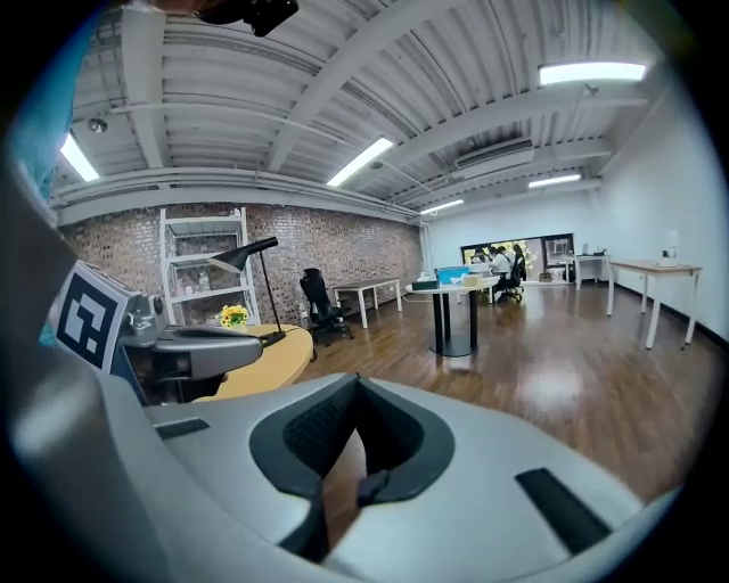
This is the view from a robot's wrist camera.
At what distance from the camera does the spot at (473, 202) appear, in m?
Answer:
4.25 metres
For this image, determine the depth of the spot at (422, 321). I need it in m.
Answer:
2.90 metres
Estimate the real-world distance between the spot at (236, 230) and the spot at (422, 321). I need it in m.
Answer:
3.41 metres
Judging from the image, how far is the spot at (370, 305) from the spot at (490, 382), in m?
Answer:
3.34 metres
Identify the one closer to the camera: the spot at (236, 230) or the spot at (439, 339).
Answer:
the spot at (439, 339)
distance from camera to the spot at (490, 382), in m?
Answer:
1.10 metres
